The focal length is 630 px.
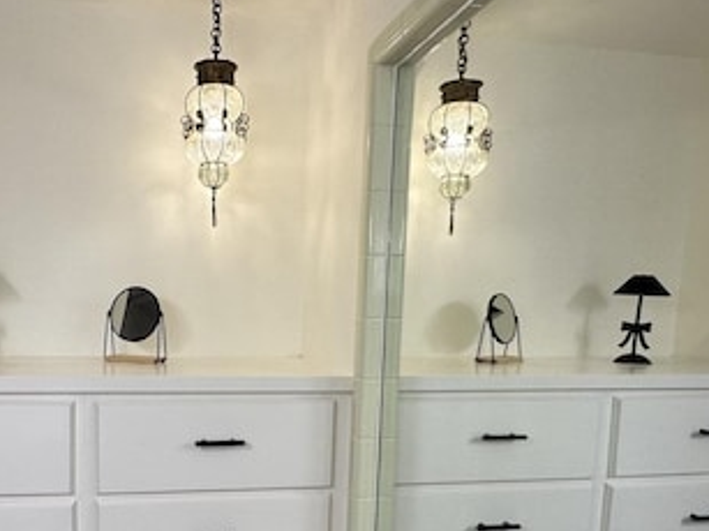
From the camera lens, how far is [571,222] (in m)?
1.59

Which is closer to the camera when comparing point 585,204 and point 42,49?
point 585,204

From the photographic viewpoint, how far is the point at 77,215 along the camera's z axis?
2.05 meters

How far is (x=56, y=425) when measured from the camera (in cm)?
145

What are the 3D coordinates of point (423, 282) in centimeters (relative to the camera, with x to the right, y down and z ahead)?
(17, 6, 179)

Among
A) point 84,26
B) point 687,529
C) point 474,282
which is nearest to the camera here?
point 687,529

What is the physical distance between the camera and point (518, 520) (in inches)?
61.7

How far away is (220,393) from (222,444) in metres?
0.14

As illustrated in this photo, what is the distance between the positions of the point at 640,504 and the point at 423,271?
29.5 inches

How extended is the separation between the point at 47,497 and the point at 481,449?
1126 mm

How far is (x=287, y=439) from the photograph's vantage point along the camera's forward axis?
5.53 feet

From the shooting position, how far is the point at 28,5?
2.04 meters

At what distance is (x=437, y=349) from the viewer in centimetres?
178

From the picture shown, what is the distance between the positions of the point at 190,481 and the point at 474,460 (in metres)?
0.74

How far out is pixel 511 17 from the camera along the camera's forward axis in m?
1.53

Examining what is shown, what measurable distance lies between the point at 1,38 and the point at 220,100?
0.77 metres

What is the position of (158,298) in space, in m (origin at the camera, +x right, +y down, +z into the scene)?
(-0.69, 0.12, 2.12)

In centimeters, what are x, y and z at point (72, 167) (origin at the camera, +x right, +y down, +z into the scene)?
(-96, -33, 205)

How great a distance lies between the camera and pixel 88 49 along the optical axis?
2099 mm

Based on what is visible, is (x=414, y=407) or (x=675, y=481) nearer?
(x=675, y=481)

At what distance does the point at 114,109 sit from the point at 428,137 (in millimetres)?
1060

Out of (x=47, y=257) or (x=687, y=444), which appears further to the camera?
(x=47, y=257)

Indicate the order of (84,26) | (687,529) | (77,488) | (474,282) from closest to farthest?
(687,529), (77,488), (474,282), (84,26)
